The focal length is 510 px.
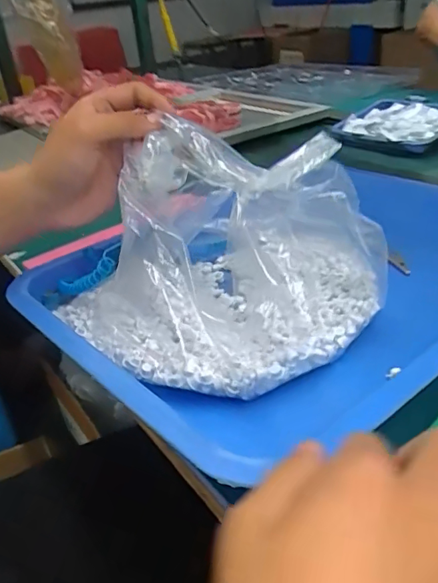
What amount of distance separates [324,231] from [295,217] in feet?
0.083

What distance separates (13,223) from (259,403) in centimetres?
24.7

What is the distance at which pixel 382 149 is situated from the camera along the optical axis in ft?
3.022

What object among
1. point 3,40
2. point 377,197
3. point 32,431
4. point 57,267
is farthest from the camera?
point 3,40

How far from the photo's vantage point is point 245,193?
36.6 centimetres

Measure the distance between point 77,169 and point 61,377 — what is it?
0.730 metres

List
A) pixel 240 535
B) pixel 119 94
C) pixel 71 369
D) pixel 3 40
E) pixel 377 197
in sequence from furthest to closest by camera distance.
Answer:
pixel 3 40, pixel 71 369, pixel 377 197, pixel 119 94, pixel 240 535

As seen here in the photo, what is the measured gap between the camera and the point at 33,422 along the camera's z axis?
112.1 cm

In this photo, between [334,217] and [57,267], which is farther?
[57,267]

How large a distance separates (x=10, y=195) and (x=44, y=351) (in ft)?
2.406

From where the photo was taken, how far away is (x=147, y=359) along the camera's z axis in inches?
13.80

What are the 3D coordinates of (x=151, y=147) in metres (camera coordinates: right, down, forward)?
(-0.048, -0.103, 0.372)

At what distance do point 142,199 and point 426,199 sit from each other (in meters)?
0.352

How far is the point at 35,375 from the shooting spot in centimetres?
110.7

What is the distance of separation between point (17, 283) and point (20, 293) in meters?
0.016

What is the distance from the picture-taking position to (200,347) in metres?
0.362

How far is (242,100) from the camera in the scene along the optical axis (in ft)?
4.384

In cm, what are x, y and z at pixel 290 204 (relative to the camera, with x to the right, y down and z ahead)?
(5.4, -6.6, 39.1)

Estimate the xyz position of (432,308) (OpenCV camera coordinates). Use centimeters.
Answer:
(20.8, 1.7, 49.2)

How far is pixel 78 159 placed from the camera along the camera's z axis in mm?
383

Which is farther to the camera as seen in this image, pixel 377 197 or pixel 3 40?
pixel 3 40

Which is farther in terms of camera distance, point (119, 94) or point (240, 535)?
point (119, 94)

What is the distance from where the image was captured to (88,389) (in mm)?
980
